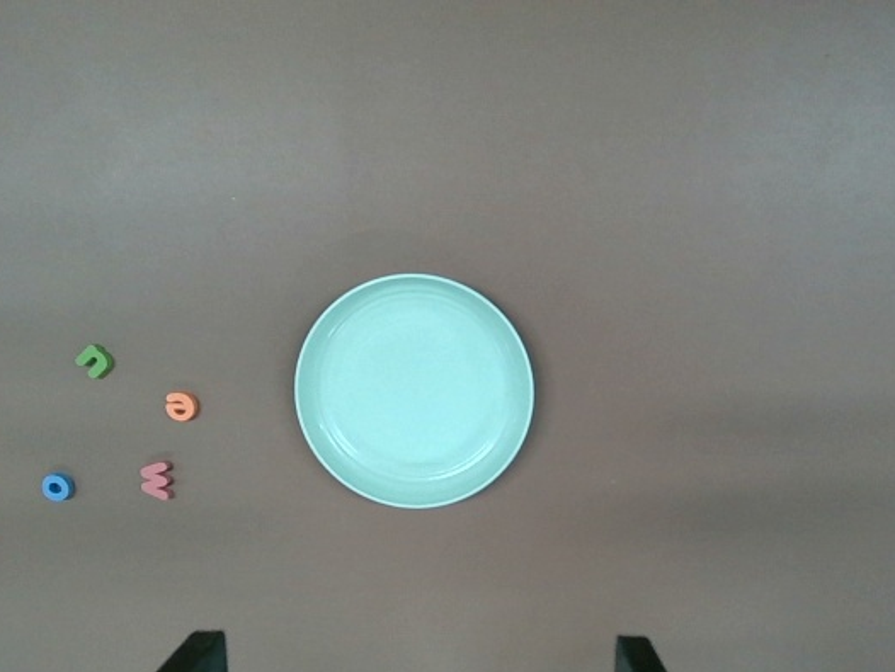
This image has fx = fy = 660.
How wide does the green plate at pixel (x=414, y=392) measure?
0.199 metres
How far back from the lens is the green plate at pixel (x=414, y=392)?
0.564 metres
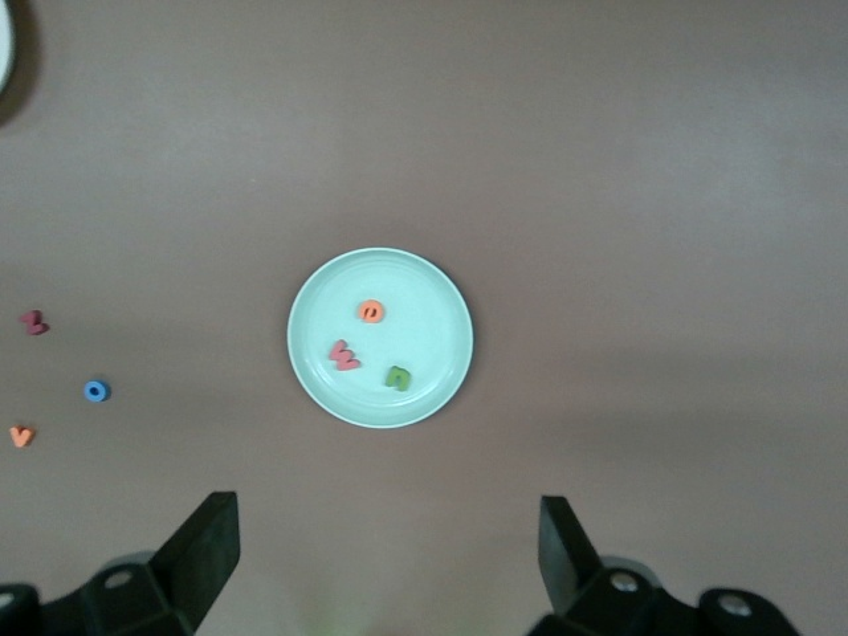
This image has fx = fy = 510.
How wide does the pale green plate at pixel (x=318, y=370) measure?
0.200 metres
How far back from the lens is the pale green plate at pixel (x=318, y=370)?
0.572 metres
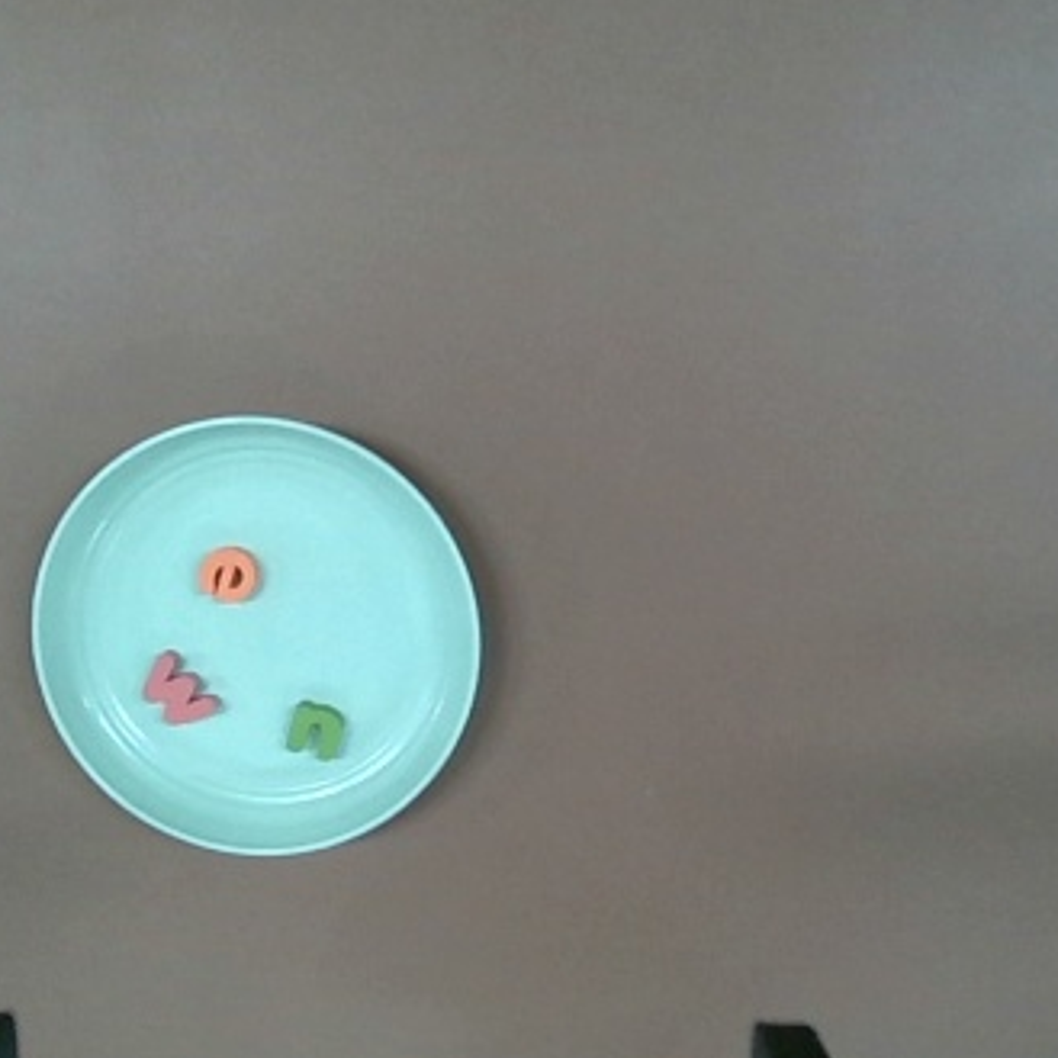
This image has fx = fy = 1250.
How far back from the lens is the green plate at pixel (x=101, y=673)?
0.568 metres
